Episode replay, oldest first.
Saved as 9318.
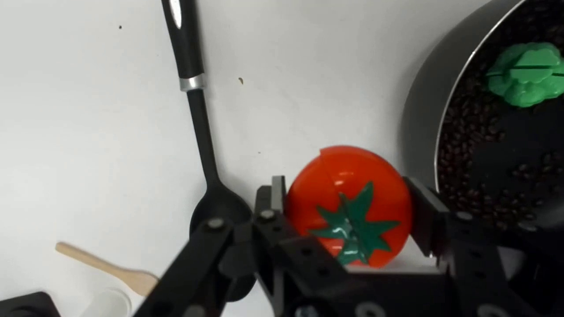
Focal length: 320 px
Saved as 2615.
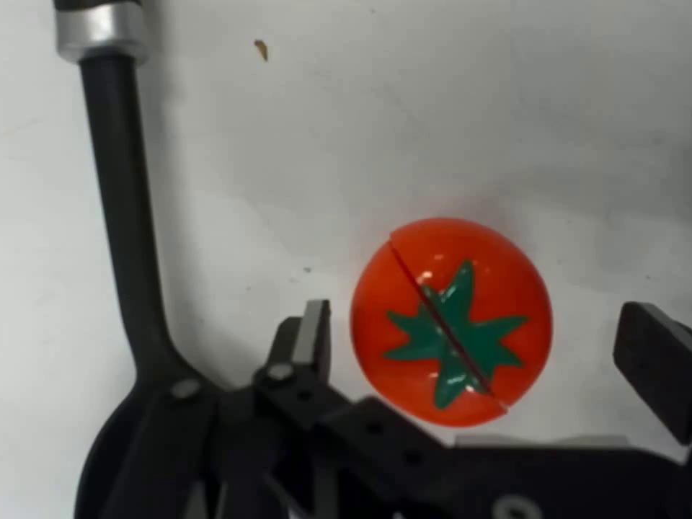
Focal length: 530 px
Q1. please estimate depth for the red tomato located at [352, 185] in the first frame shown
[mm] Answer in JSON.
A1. {"answer_mm": 140}

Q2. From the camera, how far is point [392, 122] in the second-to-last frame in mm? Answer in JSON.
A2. {"answer_mm": 320}

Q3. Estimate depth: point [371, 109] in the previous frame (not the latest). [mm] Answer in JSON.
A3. {"answer_mm": 319}

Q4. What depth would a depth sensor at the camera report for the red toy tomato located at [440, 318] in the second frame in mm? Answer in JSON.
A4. {"answer_mm": 139}

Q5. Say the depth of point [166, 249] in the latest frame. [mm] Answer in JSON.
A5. {"answer_mm": 192}

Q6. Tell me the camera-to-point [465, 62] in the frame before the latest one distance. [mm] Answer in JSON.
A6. {"answer_mm": 209}

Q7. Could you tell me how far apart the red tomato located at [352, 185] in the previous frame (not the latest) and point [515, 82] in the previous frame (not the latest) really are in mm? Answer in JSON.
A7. {"answer_mm": 220}

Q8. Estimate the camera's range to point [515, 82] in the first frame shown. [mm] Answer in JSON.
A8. {"answer_mm": 268}

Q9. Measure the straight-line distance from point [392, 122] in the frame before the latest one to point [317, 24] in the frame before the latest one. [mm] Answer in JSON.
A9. {"answer_mm": 119}

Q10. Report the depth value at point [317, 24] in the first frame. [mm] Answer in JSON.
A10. {"answer_mm": 303}

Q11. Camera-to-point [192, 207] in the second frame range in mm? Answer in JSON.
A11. {"answer_mm": 188}

